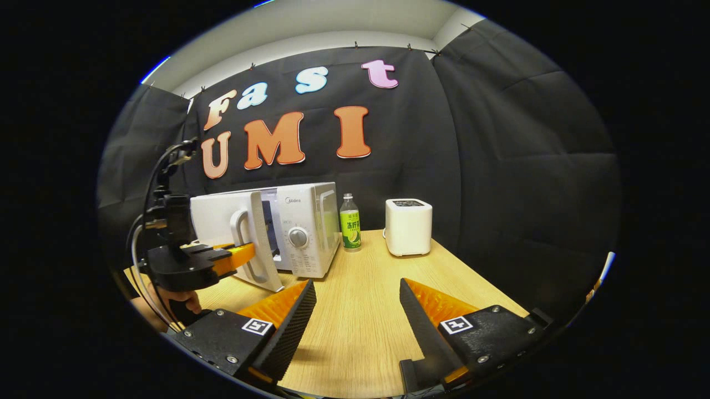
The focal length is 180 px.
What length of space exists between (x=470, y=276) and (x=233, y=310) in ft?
1.733

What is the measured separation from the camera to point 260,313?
0.080 m

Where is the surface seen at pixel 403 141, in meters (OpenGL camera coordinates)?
(0.213, 0.322, -0.734)

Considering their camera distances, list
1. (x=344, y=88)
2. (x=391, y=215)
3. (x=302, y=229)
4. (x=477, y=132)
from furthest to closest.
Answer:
(x=344, y=88) → (x=477, y=132) → (x=391, y=215) → (x=302, y=229)

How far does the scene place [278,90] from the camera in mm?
679

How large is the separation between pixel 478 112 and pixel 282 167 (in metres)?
0.974

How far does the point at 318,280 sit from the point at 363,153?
60.1cm

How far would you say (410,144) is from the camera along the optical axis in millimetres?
736

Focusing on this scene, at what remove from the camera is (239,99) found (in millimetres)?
682

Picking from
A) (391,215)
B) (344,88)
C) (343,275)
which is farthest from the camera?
(344,88)

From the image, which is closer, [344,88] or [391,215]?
[391,215]

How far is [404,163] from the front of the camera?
75.2 centimetres

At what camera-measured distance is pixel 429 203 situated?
0.771 m

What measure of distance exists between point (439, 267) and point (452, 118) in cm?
80.5

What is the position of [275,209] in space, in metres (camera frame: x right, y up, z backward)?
(-0.184, -0.014, -0.368)

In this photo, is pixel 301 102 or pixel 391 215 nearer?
pixel 391 215

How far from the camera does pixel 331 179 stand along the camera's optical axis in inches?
30.15

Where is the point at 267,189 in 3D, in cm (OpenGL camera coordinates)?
(-20.5, 3.8, -36.6)

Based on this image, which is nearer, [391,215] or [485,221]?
[391,215]

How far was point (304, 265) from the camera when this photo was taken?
370 millimetres

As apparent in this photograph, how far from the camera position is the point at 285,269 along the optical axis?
1.367 feet

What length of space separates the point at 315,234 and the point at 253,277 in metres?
0.171

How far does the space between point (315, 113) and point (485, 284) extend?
3.074 ft
